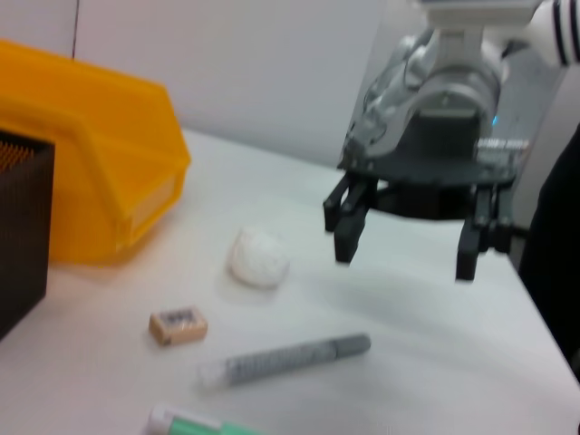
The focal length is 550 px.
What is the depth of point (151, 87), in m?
0.478
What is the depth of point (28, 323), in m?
0.352
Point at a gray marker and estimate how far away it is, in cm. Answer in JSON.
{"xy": [236, 371], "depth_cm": 33.8}
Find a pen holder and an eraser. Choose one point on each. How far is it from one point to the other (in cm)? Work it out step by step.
Pen holder: at (21, 207), depth ≈ 30.9 cm
Eraser: at (184, 325), depth ≈ 36.4 cm
Difference in the image plane ≈ 11.1 cm
Depth difference = 36.4 - 30.9 = 5.5 cm
Straight-line distance = √(difference in the image plane² + depth difference²) = √(11.1² + 5.5²) = 12.4 cm
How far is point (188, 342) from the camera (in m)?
0.370
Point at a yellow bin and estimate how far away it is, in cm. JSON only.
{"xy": [110, 122], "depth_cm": 49.3}
